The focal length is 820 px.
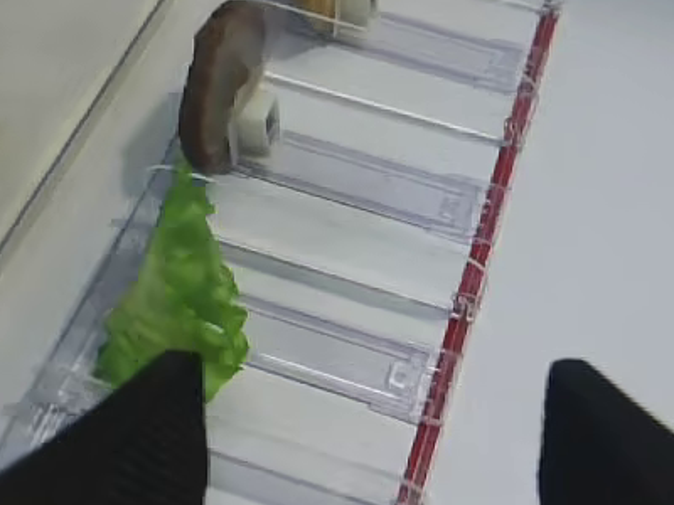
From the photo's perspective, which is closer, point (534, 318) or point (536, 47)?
point (534, 318)

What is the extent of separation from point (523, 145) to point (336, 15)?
134 millimetres

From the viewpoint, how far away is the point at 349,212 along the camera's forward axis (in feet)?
1.483

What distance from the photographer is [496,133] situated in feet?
1.577

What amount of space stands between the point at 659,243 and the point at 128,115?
30.8 cm

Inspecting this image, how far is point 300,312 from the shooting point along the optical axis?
16.64 inches

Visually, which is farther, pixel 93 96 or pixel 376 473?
pixel 93 96

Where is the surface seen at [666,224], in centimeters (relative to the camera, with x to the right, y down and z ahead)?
(18.6, -1.6, 45.5)

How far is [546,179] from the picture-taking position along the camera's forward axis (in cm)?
46.6

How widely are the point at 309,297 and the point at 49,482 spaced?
0.345 meters

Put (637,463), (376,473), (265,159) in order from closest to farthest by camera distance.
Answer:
1. (637,463)
2. (376,473)
3. (265,159)

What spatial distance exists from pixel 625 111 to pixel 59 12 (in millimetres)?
350

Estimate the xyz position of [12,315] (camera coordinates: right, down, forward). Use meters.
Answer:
(-0.159, 0.031, 0.418)

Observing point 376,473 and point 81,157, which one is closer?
point 376,473

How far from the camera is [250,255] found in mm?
438

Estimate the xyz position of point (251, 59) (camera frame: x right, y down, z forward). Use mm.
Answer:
(-44, -100, 427)

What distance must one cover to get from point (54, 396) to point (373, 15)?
28.7 cm

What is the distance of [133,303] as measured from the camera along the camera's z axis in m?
0.367

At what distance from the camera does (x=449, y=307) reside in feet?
1.399

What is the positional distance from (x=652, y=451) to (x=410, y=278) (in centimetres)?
34.6

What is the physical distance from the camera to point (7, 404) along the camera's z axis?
0.396 m

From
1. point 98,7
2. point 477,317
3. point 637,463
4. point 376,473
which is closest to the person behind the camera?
point 637,463

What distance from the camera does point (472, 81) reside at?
1.636 feet
